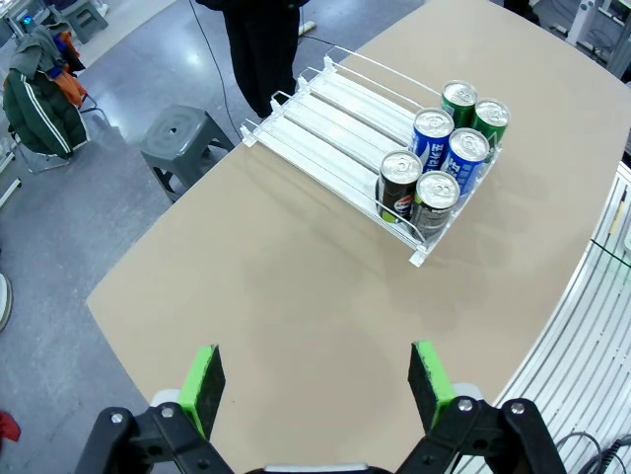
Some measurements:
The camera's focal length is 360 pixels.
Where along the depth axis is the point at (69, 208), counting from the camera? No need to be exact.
177 centimeters from the camera.

